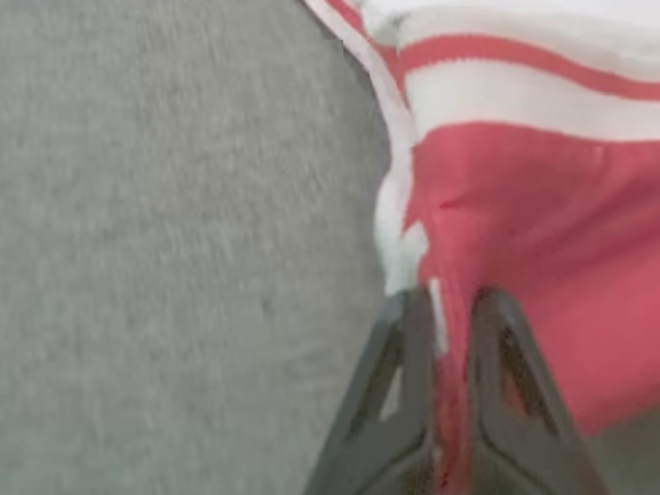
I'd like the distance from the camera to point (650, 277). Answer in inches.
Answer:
5 in.
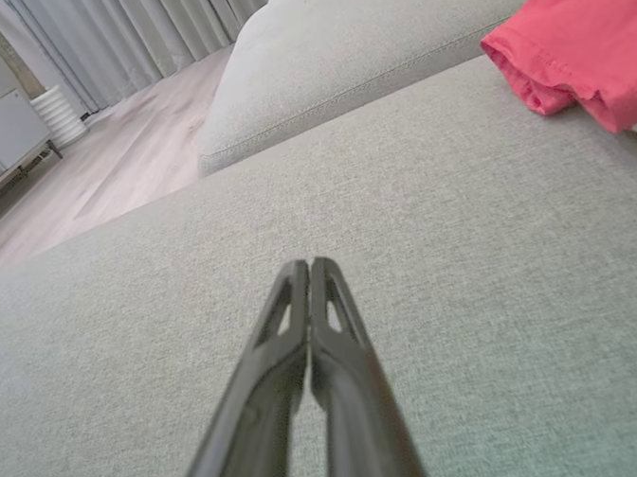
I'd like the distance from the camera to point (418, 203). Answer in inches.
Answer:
10 in.
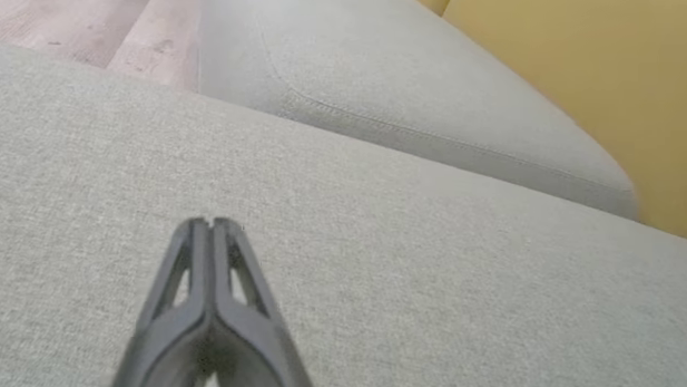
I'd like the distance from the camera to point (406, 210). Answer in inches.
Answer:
14 in.
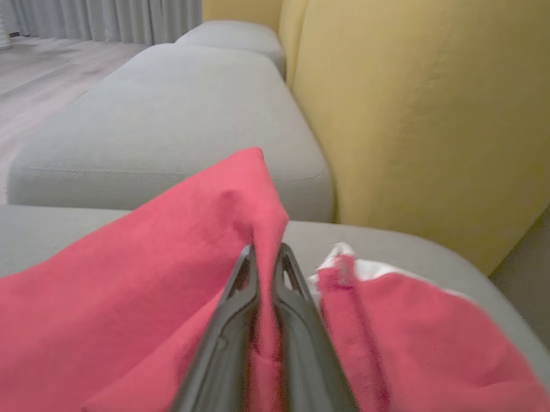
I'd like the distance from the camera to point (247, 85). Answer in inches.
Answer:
32 in.
